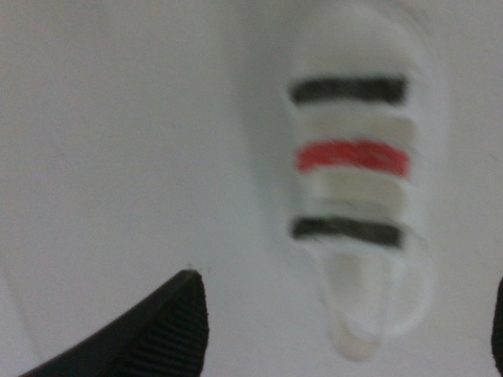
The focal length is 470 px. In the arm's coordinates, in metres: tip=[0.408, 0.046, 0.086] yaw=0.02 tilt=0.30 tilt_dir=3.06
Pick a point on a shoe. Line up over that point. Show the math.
Shoe: at (352, 157)
Where the gripper would land: (376, 248)
Error right in the picture ~ -0.009 m
Error up in the picture ~ 0.030 m
Picture right, in the arm's axes = (cos(yaw), sin(yaw)) = (cos(0.02), sin(0.02)) = (1.000, 0.020)
Picture up, in the arm's axes = (-sin(yaw), cos(yaw)) = (-0.020, 1.000)
Move = error right * picture right + error up * picture up = -0.009 * (1.000, 0.020) + 0.030 * (-0.020, 1.000) = (-0.010, 0.030) m
Goal = tip + move = (0.408, 0.046) + (-0.010, 0.030) = (0.398, 0.076) m
Distance to move = sqrt((-0.010)**2 + 0.030**2) = 0.032 m
Lined up before moving (within 0.02 m)? 0.032 >= 0.02, so no
